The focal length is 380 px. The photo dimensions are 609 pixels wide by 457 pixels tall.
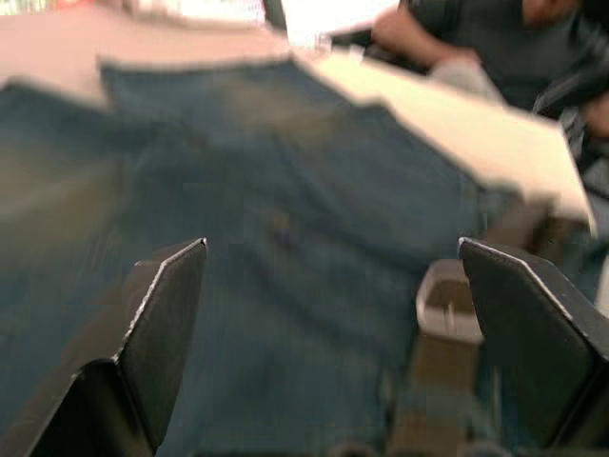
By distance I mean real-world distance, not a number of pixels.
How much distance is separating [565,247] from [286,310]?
9.66 inches

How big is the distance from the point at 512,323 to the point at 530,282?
11mm

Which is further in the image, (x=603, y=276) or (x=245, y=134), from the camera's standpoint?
(x=245, y=134)

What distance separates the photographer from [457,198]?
0.36 m

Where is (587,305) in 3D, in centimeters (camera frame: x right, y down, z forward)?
(5.0, 1.4, 6.6)

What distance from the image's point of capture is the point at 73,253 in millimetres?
235

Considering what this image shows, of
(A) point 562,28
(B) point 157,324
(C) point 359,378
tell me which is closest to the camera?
(B) point 157,324

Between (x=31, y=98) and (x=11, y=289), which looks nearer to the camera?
(x=11, y=289)

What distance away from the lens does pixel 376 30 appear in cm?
98.9

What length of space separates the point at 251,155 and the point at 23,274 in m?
0.20

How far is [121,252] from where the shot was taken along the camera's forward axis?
0.795 ft

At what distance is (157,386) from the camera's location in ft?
0.23

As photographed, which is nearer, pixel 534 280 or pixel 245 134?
pixel 534 280

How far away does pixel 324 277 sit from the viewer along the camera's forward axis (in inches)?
10.06

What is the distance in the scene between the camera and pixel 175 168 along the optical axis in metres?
0.31

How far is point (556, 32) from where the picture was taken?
2.881ft

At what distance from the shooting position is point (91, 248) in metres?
0.24

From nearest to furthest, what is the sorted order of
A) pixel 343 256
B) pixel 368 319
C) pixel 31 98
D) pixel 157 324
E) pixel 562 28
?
pixel 157 324
pixel 368 319
pixel 343 256
pixel 31 98
pixel 562 28

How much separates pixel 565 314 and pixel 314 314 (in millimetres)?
175

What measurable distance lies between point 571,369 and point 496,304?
0.02 metres

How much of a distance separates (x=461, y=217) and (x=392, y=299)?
0.450ft

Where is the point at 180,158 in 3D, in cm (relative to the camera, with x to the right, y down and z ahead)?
(-10.5, -5.8, 31.5)

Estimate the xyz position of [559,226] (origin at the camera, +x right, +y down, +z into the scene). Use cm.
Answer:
(22.0, 0.0, 32.0)
